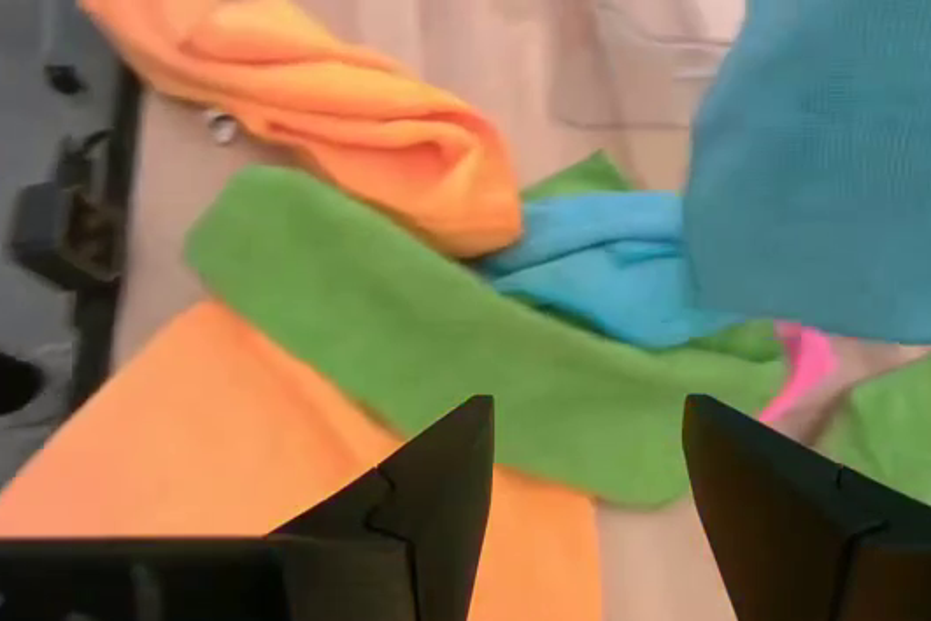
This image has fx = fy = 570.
Which direction, right or left, gets the blue cloth near column 593, row 265 over to the small microfiber towel near column 242, row 55? Answer: left
To place the blue cloth near column 593, row 265 at the green towel near column 928, row 435, which direction across the image would it travel, left or right? Answer: right
Assuming the blue cloth near column 593, row 265 stays put, should the small microfiber towel near column 242, row 55 be carried down or up in the picture to reach it? Answer: down
Should the blue cloth near column 593, row 265 go down or up in the frame in order to reach the green towel near column 928, row 435? Answer: down
